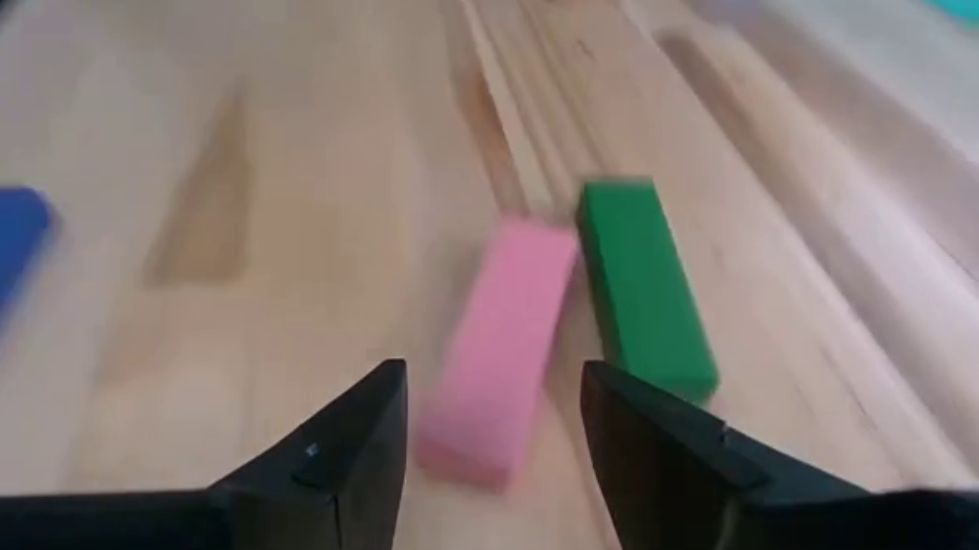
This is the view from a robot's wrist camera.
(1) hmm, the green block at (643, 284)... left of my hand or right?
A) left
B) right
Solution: B)
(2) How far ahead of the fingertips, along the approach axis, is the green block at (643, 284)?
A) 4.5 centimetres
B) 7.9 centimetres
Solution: A)
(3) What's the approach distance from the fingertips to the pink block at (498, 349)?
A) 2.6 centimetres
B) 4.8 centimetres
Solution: A)
